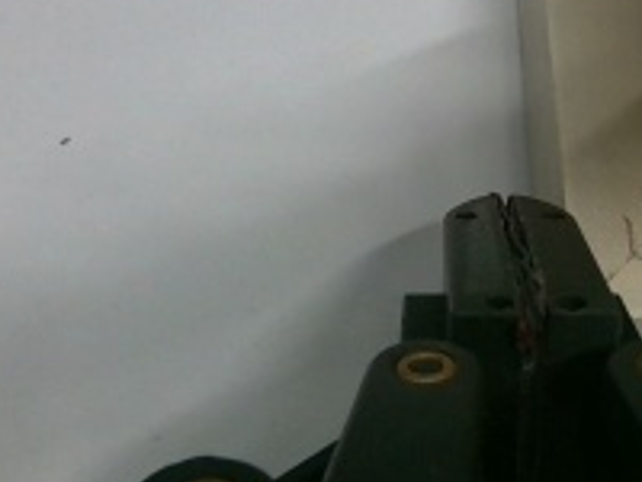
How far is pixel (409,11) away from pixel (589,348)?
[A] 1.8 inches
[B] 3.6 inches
[B] 3.6 inches
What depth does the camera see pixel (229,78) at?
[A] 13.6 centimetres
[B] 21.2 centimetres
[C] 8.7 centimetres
[A] 13.6 centimetres
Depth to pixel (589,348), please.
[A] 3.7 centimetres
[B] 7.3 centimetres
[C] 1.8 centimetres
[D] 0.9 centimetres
[B] 7.3 centimetres
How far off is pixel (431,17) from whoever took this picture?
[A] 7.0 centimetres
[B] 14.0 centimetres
[B] 14.0 centimetres
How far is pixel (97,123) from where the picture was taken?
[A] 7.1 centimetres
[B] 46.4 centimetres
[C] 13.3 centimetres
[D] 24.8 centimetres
[C] 13.3 centimetres
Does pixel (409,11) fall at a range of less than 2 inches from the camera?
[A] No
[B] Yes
[A] No
